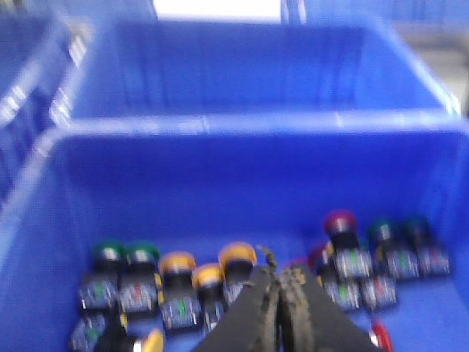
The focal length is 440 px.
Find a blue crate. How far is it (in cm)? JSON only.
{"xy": [164, 67], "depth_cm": 69.6}
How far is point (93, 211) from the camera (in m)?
0.45
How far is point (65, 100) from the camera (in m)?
0.45
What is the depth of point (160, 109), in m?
0.73
